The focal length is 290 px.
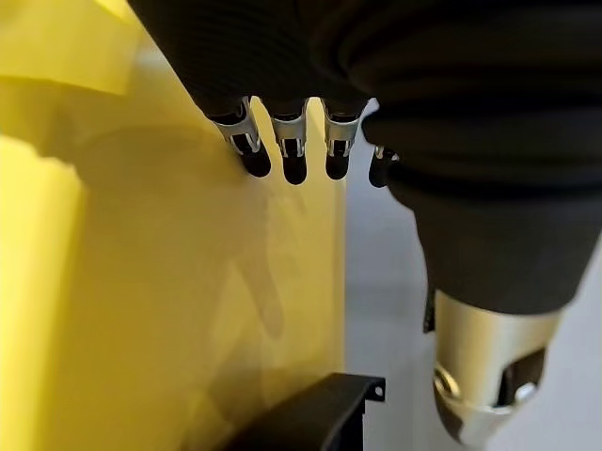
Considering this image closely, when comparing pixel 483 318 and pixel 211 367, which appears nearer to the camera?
pixel 483 318

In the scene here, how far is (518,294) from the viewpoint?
0.198 ft

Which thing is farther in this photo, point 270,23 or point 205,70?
point 205,70

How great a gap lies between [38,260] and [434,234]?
0.357 ft

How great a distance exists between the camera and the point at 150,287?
0.389 ft

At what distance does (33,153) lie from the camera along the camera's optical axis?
0.09 metres

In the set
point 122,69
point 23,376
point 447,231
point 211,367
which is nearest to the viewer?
point 447,231

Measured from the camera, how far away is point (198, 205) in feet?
0.47

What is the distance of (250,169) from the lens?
0.17 meters

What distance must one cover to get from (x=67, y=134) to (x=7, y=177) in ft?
0.07

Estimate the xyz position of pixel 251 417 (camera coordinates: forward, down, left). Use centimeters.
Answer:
(17.6, 10.4, 3.3)

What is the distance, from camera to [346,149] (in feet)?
0.54

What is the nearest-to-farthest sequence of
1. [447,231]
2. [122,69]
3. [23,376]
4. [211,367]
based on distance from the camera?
[447,231] → [23,376] → [122,69] → [211,367]

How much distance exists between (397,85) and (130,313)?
0.12m

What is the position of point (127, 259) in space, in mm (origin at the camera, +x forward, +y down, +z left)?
(112, 7, 68)

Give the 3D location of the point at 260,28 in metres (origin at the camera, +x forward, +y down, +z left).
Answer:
(0.064, -0.046, 0.010)

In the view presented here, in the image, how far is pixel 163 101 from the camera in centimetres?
12.5

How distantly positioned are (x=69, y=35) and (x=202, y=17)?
57mm

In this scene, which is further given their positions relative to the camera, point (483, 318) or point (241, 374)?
point (241, 374)

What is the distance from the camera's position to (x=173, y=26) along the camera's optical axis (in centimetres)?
6.9

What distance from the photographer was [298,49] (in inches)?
2.67

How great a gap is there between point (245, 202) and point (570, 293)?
0.15 meters

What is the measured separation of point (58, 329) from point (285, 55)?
101 mm
